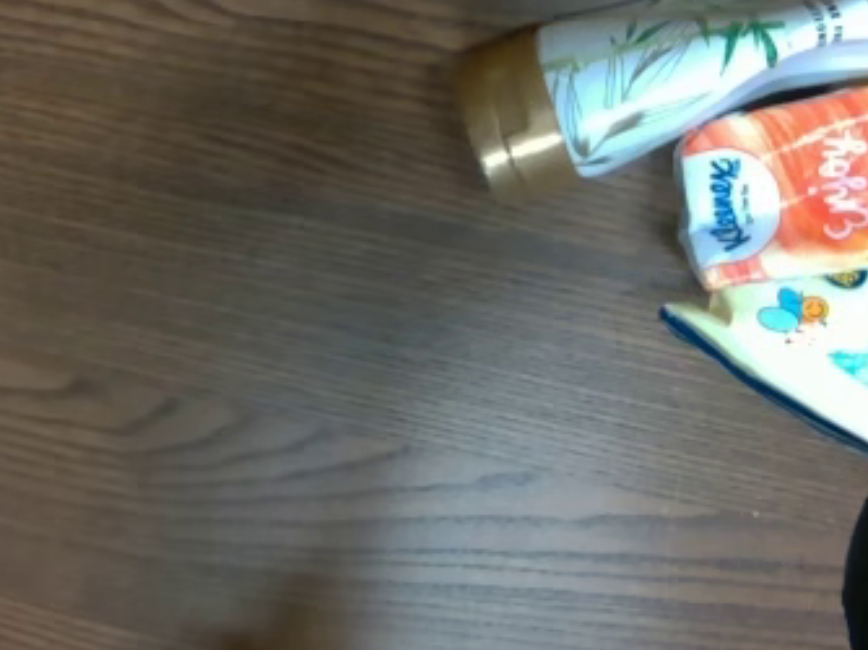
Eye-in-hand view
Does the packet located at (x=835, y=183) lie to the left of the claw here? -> no
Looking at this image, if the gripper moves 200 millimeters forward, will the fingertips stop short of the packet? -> no
